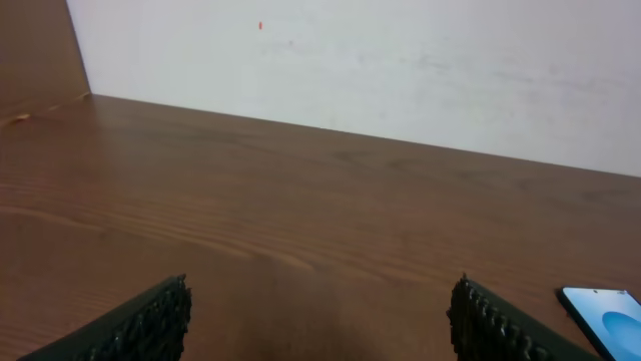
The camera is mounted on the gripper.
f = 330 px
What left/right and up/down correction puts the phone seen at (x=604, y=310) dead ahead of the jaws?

right 26.5 centimetres, down 17.0 centimetres

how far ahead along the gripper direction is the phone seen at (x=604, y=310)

approximately 14.8 centimetres

